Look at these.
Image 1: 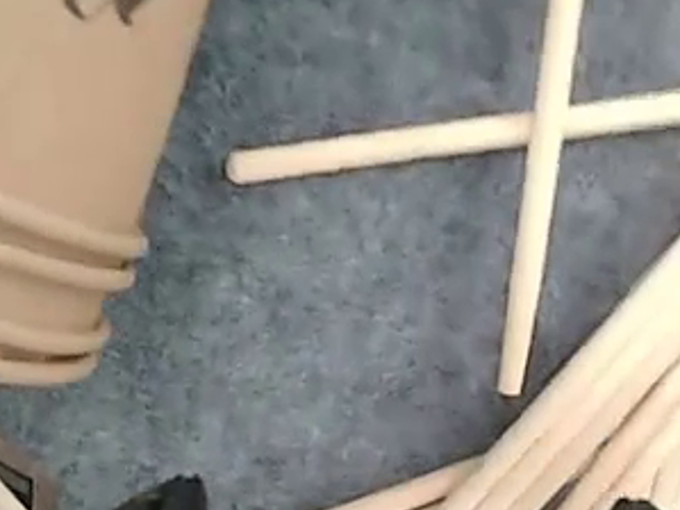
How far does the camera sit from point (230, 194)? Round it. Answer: About 19 cm.
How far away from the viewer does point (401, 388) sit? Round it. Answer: About 21 cm.
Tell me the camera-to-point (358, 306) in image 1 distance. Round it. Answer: About 20 cm.
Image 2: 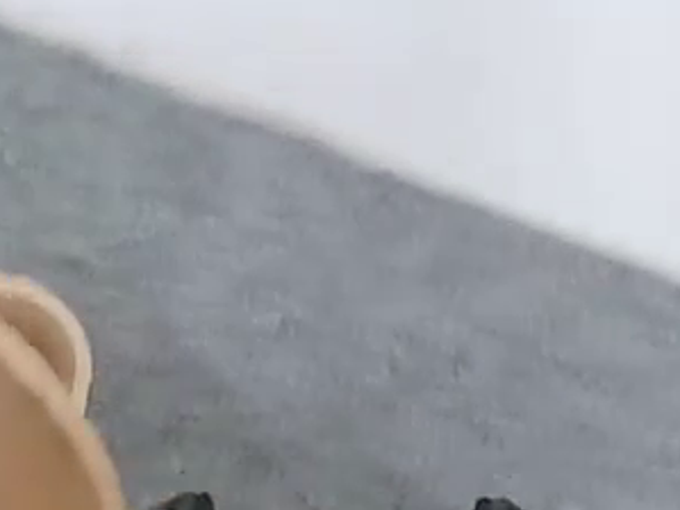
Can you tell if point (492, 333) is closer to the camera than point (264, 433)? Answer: No.
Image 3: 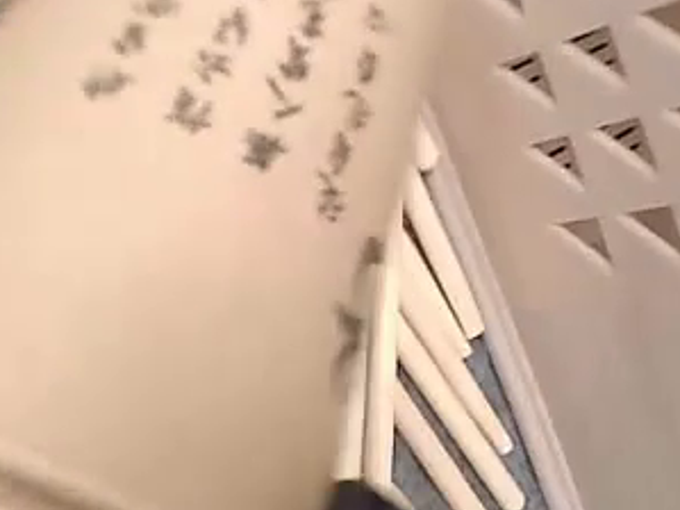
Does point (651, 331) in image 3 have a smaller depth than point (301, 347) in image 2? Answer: Yes.
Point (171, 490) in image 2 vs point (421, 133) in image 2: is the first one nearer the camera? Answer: Yes.
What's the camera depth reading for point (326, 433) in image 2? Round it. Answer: About 39 cm.
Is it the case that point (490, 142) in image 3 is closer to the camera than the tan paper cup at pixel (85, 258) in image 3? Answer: No.
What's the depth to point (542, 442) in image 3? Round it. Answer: About 22 cm.
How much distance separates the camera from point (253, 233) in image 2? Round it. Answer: About 42 cm.
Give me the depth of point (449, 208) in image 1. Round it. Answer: About 20 cm.
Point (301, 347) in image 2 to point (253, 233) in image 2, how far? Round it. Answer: About 5 cm.
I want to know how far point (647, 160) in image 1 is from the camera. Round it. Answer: About 21 cm.
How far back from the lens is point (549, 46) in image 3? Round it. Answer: About 18 cm.
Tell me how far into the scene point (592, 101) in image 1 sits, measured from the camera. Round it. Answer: About 20 cm.
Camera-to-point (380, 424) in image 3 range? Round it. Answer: About 19 cm.
